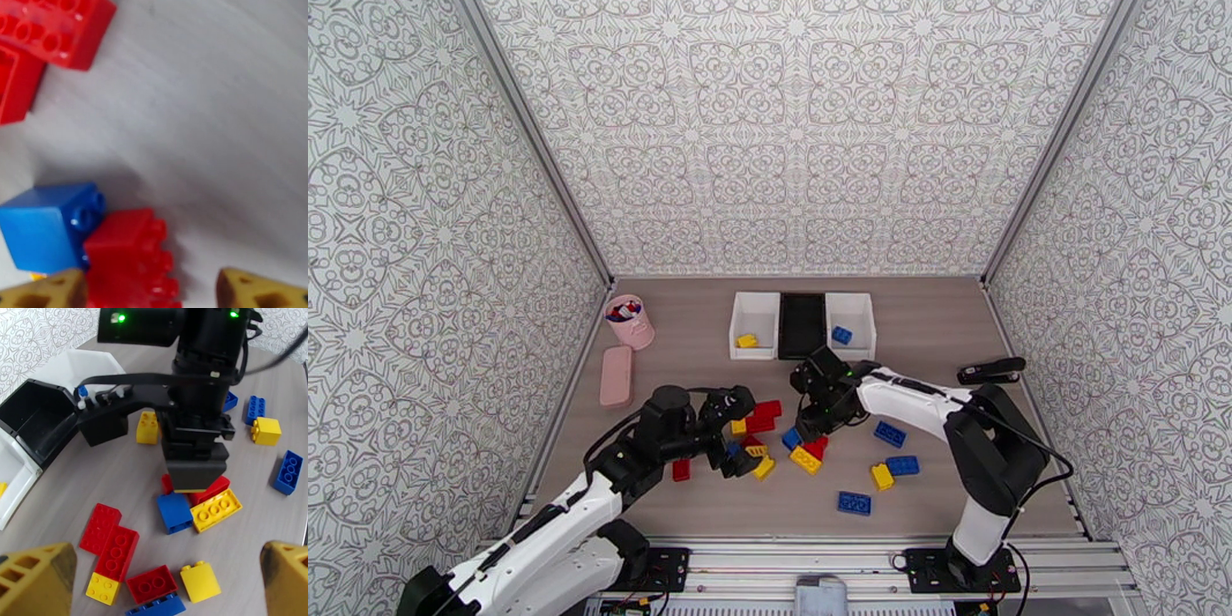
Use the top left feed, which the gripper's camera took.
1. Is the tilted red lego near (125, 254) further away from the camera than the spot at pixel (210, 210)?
no
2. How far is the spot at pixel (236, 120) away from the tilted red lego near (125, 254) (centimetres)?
As the crow flies, the spot at pixel (236, 120) to the tilted red lego near (125, 254) is 6.3 centimetres.
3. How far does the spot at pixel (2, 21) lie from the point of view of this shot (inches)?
The z-distance from the camera to the spot at pixel (2, 21) is 3.5 inches.
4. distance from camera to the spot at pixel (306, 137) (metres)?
The estimated depth of the spot at pixel (306, 137) from the camera is 0.091 metres.
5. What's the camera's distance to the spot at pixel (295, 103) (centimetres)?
Looking through the camera, the spot at pixel (295, 103) is about 9.0 centimetres away.
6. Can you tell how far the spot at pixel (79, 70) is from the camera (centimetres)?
From the viewpoint of this photo, the spot at pixel (79, 70) is 9.8 centimetres away.
